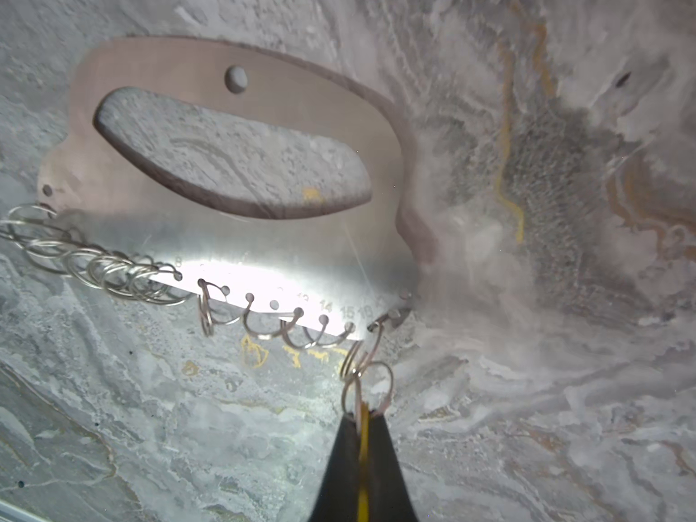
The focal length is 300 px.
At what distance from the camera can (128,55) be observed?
0.354ft

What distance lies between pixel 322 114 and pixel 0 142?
12.8 centimetres

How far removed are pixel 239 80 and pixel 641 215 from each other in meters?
0.147

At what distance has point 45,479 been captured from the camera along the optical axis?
0.635ft

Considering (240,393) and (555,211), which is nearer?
(555,211)

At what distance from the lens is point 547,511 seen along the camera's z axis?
15.4 cm

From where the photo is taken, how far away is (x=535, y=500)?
0.152 m

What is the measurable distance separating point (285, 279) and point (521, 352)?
0.339 feet

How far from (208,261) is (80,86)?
0.072 m

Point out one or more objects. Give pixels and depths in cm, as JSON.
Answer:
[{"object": "keys", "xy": [363, 442], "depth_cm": 7.9}]

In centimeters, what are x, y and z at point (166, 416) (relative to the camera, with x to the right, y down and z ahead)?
(-9.3, 7.5, 16.4)

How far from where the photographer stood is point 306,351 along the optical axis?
139 mm

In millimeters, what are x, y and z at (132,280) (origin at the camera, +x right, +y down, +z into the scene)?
(-94, 8, 139)

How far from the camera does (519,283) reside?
11.6cm

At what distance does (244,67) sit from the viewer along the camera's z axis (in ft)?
0.341

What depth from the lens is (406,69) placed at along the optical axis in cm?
9.7

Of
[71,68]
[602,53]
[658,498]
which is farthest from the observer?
[658,498]

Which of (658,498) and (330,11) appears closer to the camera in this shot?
(330,11)
